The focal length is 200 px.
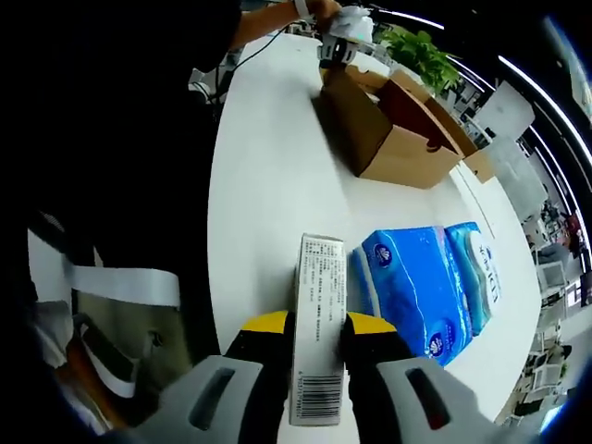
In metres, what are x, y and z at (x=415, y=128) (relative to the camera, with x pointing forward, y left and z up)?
(0.311, -0.211, 0.196)

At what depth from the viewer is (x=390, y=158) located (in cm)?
22.5

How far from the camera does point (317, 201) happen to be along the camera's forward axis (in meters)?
0.218

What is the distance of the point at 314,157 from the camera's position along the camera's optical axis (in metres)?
0.252

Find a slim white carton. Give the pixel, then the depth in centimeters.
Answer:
(316, 347), 8.4 centimeters

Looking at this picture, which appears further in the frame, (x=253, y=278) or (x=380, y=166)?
(x=380, y=166)

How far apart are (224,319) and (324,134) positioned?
286 millimetres

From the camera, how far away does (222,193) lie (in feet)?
0.621

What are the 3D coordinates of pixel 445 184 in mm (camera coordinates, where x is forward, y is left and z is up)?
(341, -294, 90)

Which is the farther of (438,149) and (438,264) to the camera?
(438,149)

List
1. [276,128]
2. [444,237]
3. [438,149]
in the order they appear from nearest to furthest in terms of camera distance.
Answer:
[444,237] → [438,149] → [276,128]

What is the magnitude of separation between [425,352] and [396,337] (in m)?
0.069

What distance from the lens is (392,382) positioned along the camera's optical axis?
0.045 m

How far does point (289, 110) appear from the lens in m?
0.300

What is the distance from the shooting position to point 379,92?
1.255ft

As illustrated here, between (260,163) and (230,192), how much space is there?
2.20 inches

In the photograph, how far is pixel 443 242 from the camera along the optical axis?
0.163m

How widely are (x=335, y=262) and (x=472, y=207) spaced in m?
0.445
